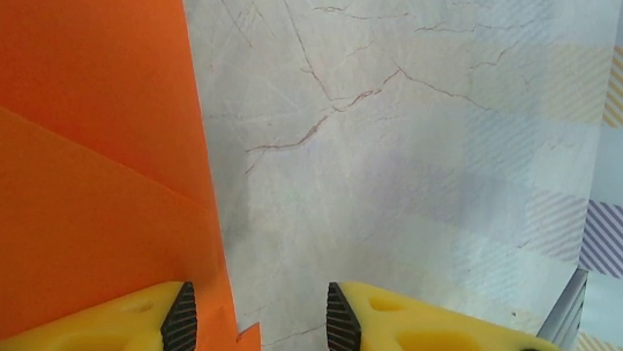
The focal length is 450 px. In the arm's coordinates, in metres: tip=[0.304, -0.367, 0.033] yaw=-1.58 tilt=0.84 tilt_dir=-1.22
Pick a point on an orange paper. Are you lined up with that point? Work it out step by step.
Orange paper: at (53, 195)
Spot straight below the gripper: (217, 282)
Offset right in the image ≈ -0.034 m
Offset up in the image ≈ 0.030 m
Image right, in the arm's axes = (cos(yaw), sin(yaw)) = (cos(-1.58), sin(-1.58)) = (-0.009, -1.000)
Image up, in the arm's axes = (-sin(yaw), cos(yaw)) = (1.000, -0.009)
Move = offset right · image right + offset up · image up = -0.034 · (-0.009, -1.000) + 0.030 · (1.000, -0.009) = (0.030, 0.034) m
Goal = tip + move = (0.304, -0.367) + (0.030, 0.034) = (0.334, -0.333) m
Length of the move = √(0.030² + 0.034²) = 0.045 m
Lined up (within 0.02 m)? 0.045 ≥ 0.02, so no
